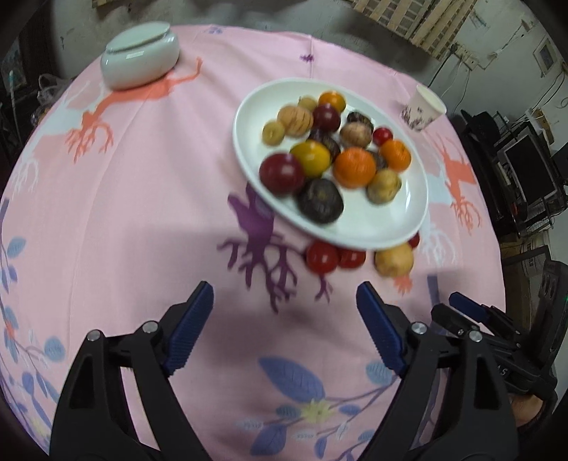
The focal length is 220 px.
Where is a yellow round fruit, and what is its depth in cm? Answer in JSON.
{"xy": [314, 157], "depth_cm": 19.7}
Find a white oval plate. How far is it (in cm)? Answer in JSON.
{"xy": [365, 226], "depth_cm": 22.5}
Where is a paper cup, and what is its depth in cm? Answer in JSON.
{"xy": [425, 107], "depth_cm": 28.0}
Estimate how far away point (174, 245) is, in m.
0.176
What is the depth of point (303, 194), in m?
0.195
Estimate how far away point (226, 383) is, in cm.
14.5
